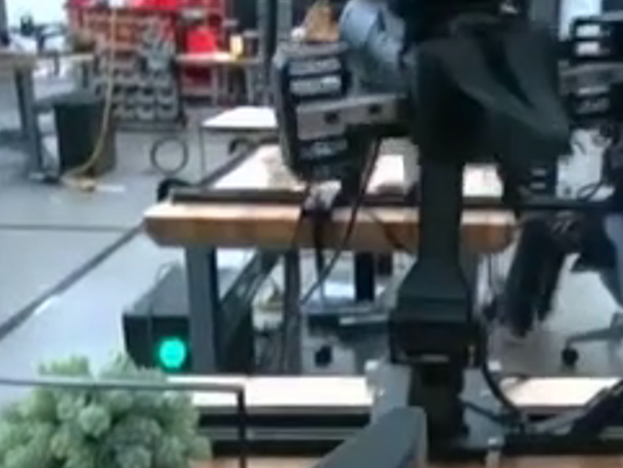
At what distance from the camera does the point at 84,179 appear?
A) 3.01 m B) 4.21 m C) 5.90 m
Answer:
C
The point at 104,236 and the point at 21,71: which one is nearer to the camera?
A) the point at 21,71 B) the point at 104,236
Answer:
B
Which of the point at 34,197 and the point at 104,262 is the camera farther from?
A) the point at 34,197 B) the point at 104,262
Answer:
A
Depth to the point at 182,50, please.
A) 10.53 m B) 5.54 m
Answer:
B
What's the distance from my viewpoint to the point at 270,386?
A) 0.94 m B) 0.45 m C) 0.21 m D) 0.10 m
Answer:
A
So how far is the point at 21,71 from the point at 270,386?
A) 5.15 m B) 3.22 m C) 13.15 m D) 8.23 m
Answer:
A
